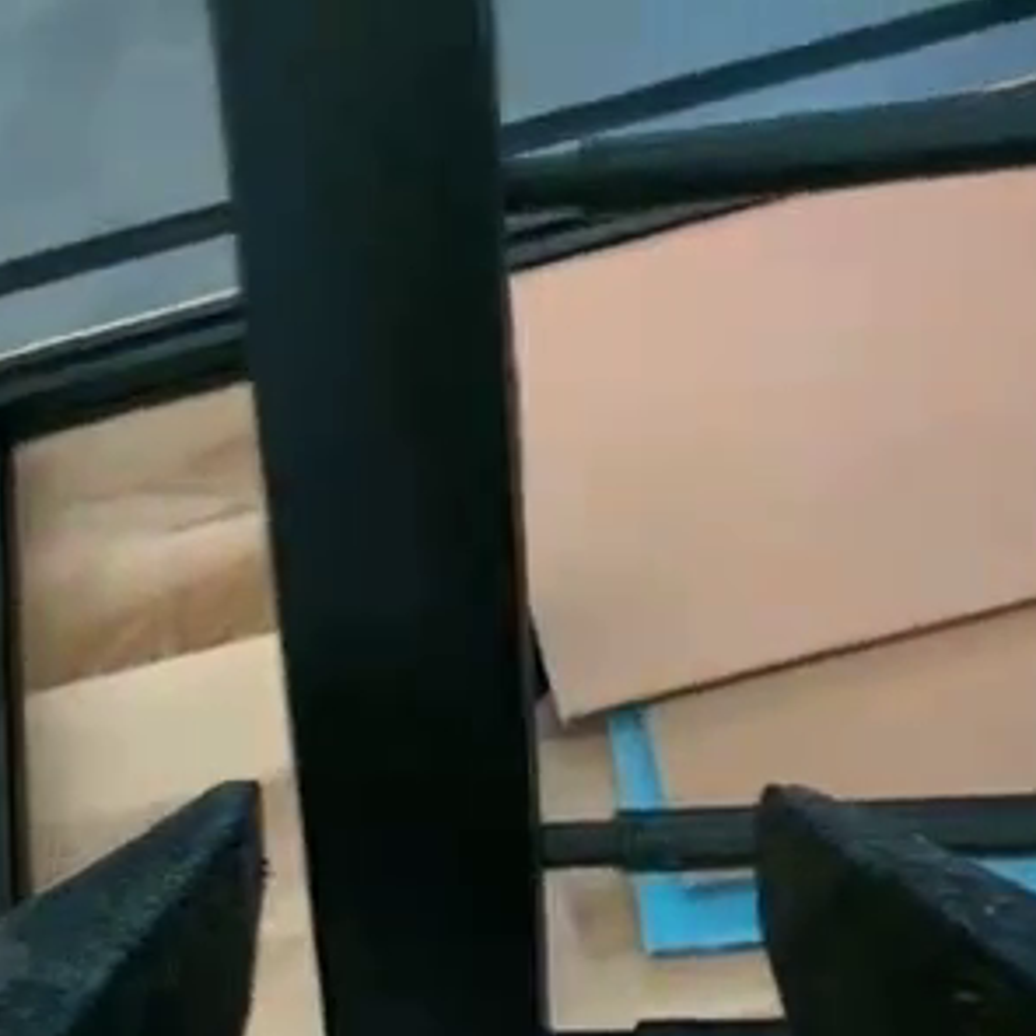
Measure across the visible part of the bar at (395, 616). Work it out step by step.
Physical size ≈ 2.0 cm
Endpoints: (280, 624), (521, 609)
Size in pixels = √((521 - 280)² + (624 - 609)²) = 241 px
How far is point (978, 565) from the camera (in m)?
0.307
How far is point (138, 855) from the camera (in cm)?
8.3
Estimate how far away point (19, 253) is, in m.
1.622
